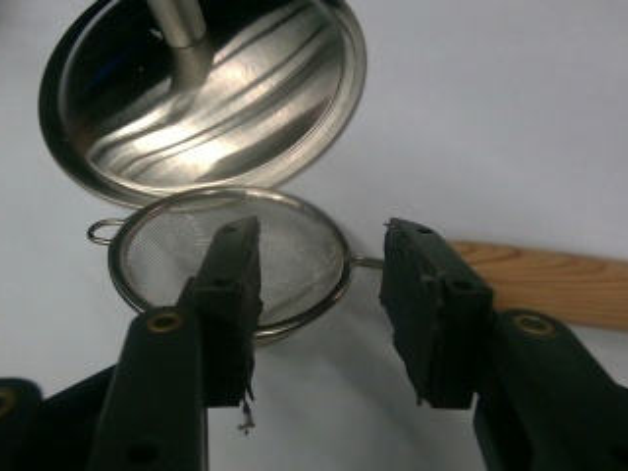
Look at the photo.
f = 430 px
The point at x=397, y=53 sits 7in from the camera.
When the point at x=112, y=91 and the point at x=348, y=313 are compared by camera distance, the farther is the point at x=112, y=91.
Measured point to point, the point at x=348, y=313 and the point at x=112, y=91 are 5in apart.
